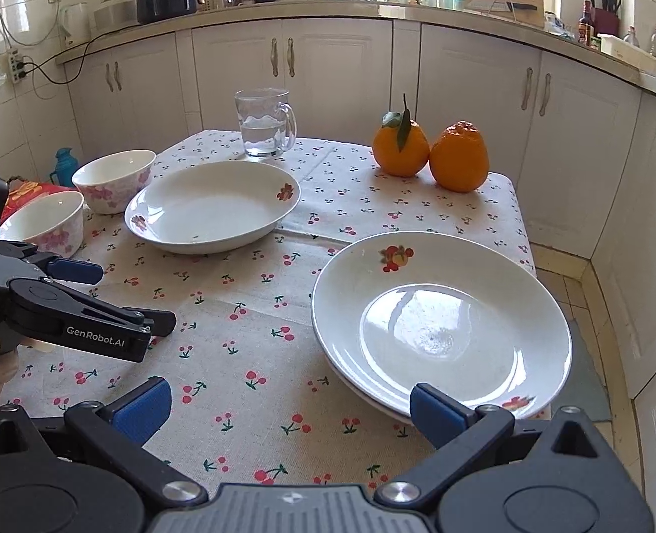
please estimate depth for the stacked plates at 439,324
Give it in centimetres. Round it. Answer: 27 cm.
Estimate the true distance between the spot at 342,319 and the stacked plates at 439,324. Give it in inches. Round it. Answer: 3 in.
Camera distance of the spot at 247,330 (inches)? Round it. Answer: 10 in.
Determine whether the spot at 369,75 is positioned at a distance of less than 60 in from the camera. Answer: Yes.
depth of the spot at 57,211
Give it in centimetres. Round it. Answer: 34 cm.
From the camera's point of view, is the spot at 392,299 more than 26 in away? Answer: No.
